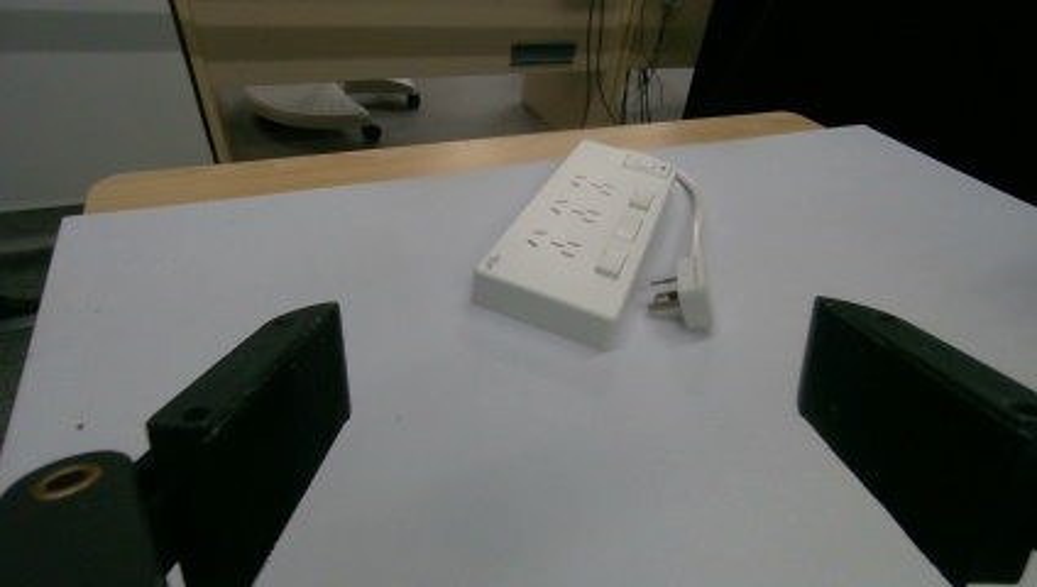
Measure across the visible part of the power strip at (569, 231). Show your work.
True span ≈ 8.5 cm
Endpoints: (521, 213), (642, 260)
Span in the image = sqrt((642 - 521)^2 + (260 - 213)^2) = 130 px
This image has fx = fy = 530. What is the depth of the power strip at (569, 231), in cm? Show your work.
Depth = focal length * true span / span in the image = 530 * 8.5 / 130 = 34.7 cm
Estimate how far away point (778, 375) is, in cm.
30.4
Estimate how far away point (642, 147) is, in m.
0.574
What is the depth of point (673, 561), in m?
0.214
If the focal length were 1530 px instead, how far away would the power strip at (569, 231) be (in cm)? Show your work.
Depth = focal length * true span / span in the image = 1530 * 8.5 / 130 = 100.0 cm
